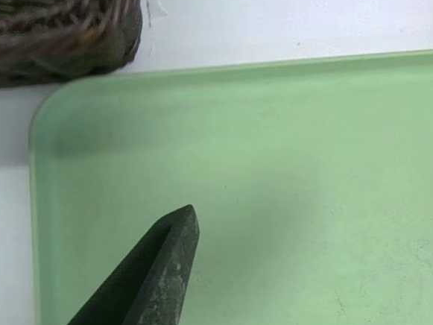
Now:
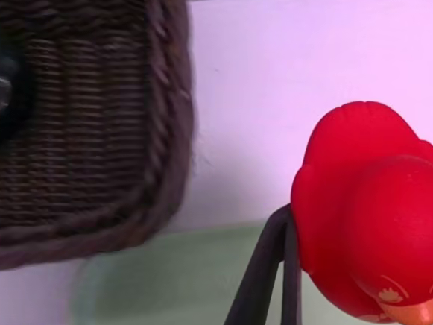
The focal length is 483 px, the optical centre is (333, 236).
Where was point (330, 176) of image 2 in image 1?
moved
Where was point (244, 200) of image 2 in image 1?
[199, 50]
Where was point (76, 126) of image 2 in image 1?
out of view
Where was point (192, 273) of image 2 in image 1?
[149, 115]
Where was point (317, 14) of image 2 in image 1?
out of view
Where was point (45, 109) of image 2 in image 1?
out of view
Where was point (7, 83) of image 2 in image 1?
out of view
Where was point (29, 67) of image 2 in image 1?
out of view
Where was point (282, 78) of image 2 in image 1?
out of view
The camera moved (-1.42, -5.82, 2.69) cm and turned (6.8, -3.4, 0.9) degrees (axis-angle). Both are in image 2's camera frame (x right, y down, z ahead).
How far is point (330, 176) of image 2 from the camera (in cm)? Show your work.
Same point in image 1: it moved, so can't triangulate
Depth ~ 11.4 cm
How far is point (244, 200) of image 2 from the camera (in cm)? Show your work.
Same point in image 1: (199, 50)
Lens distortion: small
Without the rotation = (199, 50) rotated by (-6.8, 3.4, -0.9) degrees = (231, 117)
Parallax in y = 117 - 200 = -83 px
Pixels from centre = 117 - 236 = -119 px
Depth = (focal length * move down - pixels from centre * move ahead) / parallax = (483 * (-5.82) - (-119) * 2.69) / (-83) = (-2811.06 - (-320.11)) / (-83) = -2490.95 / (-83) = 30.0 cm
